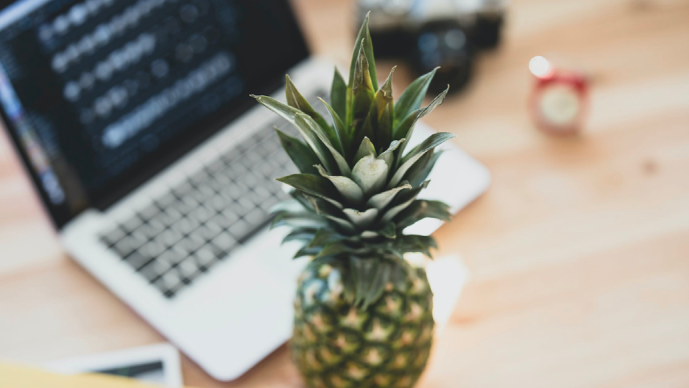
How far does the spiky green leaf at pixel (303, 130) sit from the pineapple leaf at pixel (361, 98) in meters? About 0.041 metres.
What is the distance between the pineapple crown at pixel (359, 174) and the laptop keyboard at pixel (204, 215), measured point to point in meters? About 0.225 metres.
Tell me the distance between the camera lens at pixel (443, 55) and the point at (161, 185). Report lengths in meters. About 0.262 metres.
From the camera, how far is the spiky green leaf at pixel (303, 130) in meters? About 0.555 metres.
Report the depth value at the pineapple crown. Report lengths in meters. About 0.567 metres.
